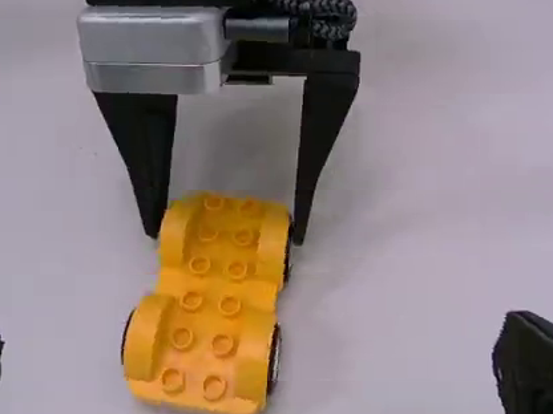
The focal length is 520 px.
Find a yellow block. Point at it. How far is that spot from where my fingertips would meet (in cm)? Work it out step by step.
Where the fingertips would meet: pixel (251, 344), depth ≈ 9.5 cm
Yellow block: pixel (202, 339), depth ≈ 20.3 cm
Forward = object depth - fingertip depth = 20.3 - 9.5 = 10.8 cm
Right of the fingertips ≈ -1.8 cm
Down from the fingertips ≈ 3.7 cm
Total distance = √(forward² + right² + down²) = √(10.8² + (-1.8)² + 3.7²) = 11.6 cm
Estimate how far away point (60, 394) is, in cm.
21.4
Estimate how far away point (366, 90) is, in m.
0.317
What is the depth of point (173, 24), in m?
0.154
